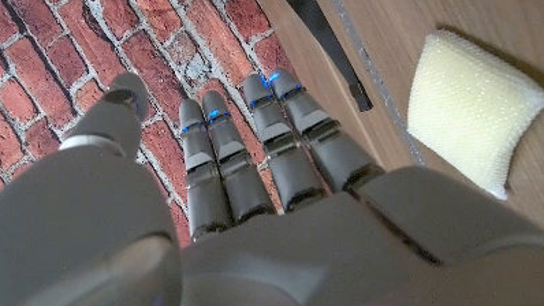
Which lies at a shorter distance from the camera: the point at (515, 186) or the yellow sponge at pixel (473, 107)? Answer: the yellow sponge at pixel (473, 107)
